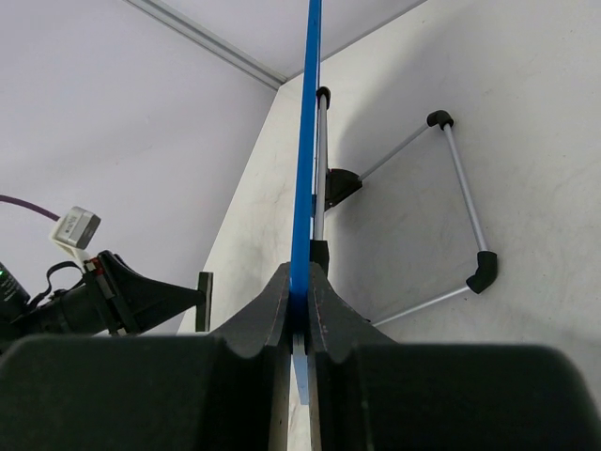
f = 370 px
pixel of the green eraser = not in frame
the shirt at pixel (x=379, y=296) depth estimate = can't see any shirt
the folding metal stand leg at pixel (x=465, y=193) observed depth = 25.2 centimeters
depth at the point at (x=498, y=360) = 3.2 centimeters
